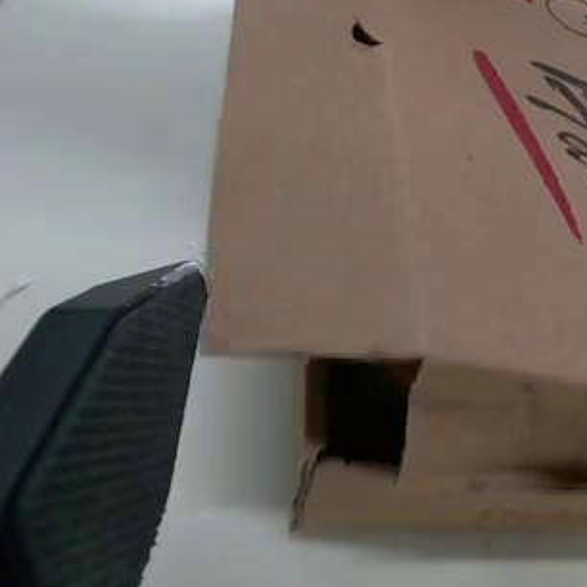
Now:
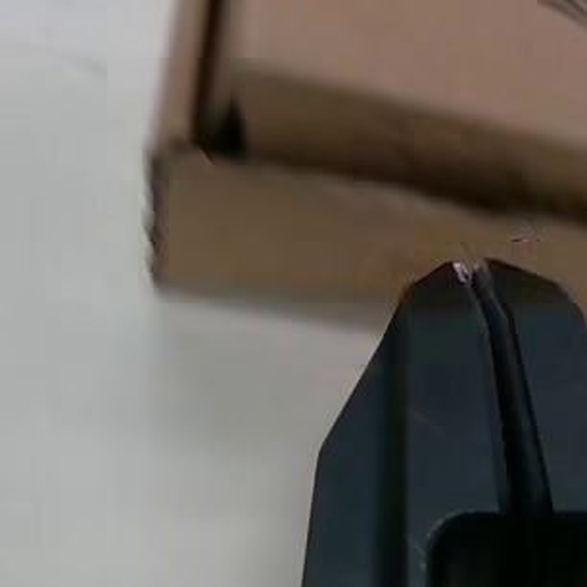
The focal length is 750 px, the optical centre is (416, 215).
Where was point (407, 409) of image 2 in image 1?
on the gripper
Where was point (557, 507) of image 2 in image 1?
on the gripper
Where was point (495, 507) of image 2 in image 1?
on the gripper
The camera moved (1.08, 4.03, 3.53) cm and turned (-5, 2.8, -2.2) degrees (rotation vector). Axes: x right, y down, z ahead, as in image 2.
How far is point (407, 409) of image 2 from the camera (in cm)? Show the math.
Same point in image 1: it moves with the camera, so can't triangulate
Depth by eye ≈ 6.5 cm
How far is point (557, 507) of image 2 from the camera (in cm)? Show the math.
Same point in image 1: it moves with the camera, so can't triangulate
Depth by eye ≈ 5.8 cm
